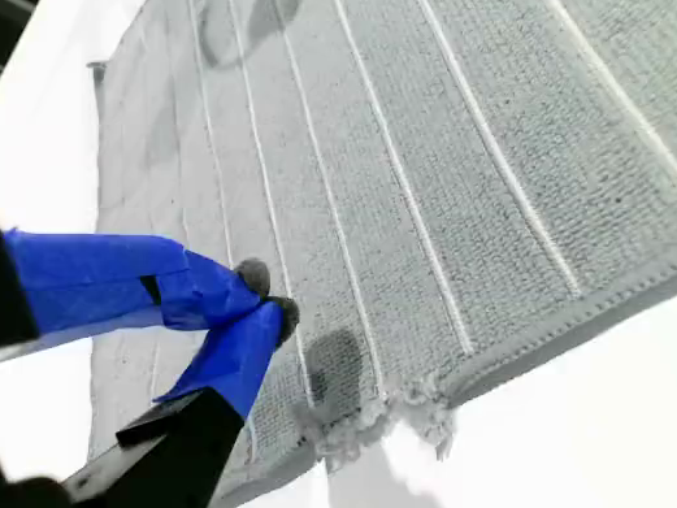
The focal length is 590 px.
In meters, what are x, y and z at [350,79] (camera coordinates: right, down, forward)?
(0.004, -0.055, 0.186)

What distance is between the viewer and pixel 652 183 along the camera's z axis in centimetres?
10.9

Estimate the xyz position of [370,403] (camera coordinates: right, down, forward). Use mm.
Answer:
(8, 36, 141)

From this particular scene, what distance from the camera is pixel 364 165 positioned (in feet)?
0.553

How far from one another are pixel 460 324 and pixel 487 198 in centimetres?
2.9

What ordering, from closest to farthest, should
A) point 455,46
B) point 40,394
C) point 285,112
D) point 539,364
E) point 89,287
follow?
point 89,287
point 539,364
point 455,46
point 285,112
point 40,394

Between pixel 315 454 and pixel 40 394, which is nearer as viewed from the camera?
pixel 315 454

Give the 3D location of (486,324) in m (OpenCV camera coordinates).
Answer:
(0.031, 0.015, 0.125)

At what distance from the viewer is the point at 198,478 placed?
0.279 ft

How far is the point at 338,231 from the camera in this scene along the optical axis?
6.60 inches

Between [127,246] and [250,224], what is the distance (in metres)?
0.111

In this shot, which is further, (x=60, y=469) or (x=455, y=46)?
(x=60, y=469)

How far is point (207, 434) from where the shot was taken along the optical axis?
9.0cm

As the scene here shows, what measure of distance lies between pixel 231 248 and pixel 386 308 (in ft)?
0.259

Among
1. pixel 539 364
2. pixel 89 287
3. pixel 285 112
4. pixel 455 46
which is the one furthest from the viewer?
pixel 285 112

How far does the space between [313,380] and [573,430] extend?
6.9cm

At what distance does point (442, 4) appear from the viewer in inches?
6.50

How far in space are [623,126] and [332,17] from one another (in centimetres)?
12.0

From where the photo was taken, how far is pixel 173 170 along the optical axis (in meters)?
0.262

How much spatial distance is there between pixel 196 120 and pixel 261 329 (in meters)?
0.168

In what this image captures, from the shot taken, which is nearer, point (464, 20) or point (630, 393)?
point (630, 393)

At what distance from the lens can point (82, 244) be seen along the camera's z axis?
0.275ft

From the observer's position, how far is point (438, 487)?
12.4 centimetres
